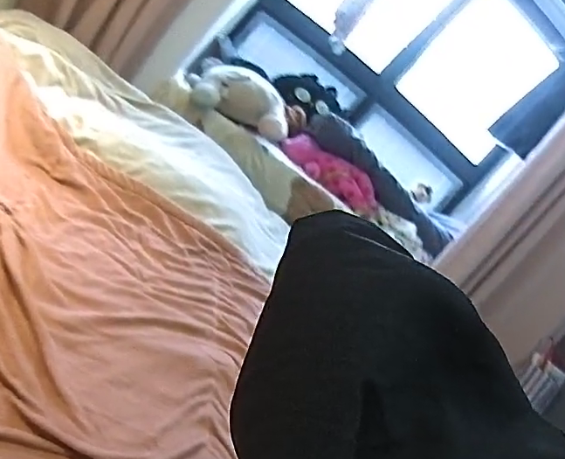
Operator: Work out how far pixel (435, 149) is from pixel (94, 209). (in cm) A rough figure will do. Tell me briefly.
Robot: Just about 221 centimeters.
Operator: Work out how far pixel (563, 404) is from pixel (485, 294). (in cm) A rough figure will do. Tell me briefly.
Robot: Just about 60 centimeters.
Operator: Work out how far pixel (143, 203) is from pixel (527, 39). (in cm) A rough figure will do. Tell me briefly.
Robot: Just about 244 centimeters.
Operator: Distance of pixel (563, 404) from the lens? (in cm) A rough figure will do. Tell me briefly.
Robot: Roughly 191 centimeters from the viewpoint.
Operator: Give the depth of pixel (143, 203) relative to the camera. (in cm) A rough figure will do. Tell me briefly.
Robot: I'd say 105 centimeters.
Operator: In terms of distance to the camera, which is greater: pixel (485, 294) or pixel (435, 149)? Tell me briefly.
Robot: Pixel (435, 149).
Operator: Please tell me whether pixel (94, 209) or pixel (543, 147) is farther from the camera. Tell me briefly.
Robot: Pixel (543, 147), by depth.
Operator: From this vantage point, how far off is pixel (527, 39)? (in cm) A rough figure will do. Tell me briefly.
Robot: Close to 260 centimeters.
